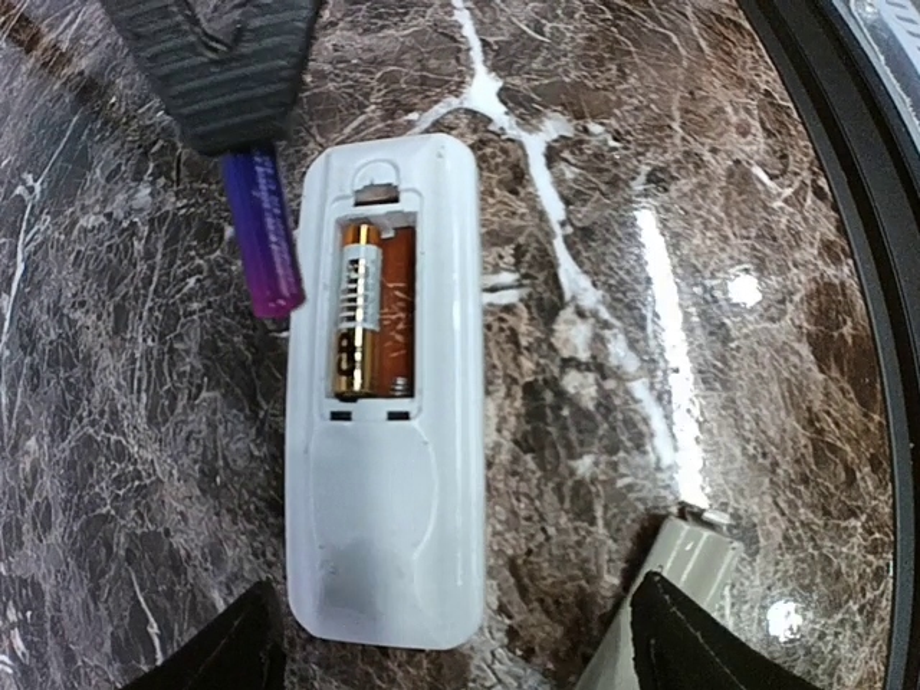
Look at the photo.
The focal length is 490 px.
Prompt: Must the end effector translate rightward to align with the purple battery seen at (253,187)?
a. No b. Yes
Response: a. No

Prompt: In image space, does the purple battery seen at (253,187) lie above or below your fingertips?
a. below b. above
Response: b. above

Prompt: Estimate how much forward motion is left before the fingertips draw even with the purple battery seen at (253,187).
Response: 0.012 m

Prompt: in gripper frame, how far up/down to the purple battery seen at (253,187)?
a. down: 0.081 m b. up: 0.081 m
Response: b. up: 0.081 m

